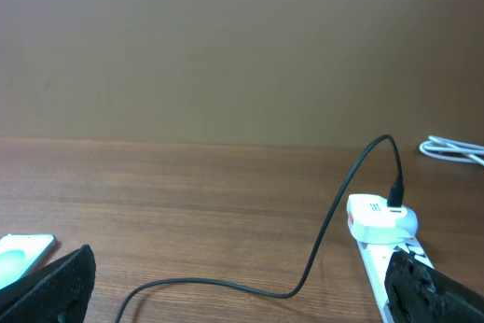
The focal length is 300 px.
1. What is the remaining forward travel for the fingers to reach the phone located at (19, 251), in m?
The fingertips would draw even with the phone located at (19, 251) after a forward move of 0.196 metres.
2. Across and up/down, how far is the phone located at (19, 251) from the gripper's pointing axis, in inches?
The sideways and vertical offset from the gripper's axis to the phone located at (19, 251) is 10.2 inches left and 6.9 inches down.
